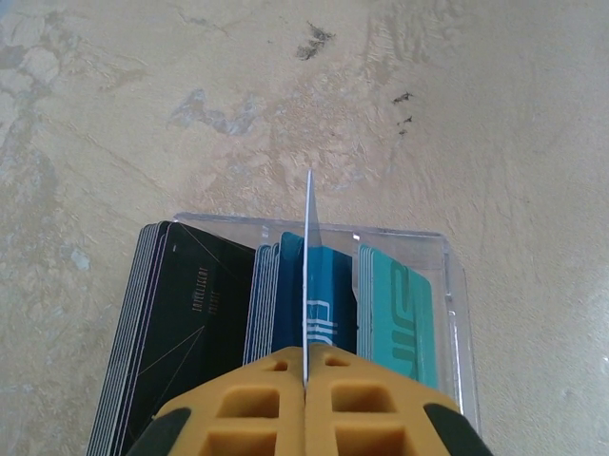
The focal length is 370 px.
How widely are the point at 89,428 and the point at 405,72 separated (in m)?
0.256

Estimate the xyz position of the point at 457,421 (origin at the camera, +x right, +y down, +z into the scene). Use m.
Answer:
(0.024, 0.031, 0.057)

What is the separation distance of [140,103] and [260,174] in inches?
4.18

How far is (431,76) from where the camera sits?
0.734 ft

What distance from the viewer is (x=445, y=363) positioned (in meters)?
0.162

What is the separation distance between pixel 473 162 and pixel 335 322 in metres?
0.124

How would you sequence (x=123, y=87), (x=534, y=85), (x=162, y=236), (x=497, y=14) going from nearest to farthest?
(x=162, y=236) < (x=534, y=85) < (x=497, y=14) < (x=123, y=87)

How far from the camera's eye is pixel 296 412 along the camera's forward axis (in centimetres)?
6.1

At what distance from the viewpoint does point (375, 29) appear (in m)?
0.245

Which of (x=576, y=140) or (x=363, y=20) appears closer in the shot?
(x=576, y=140)

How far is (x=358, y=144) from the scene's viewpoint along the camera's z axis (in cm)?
21.2

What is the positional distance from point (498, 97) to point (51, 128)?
0.286 metres

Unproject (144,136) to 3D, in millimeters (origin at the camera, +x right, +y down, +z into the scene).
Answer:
(-100, -57, 236)

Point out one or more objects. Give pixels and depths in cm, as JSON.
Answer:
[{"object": "blue card", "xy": [314, 266], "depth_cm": 13.5}]

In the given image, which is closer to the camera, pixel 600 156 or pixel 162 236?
pixel 162 236

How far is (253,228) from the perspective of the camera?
0.200m

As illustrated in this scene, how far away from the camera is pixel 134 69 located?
0.858 ft

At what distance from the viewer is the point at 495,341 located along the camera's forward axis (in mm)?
163
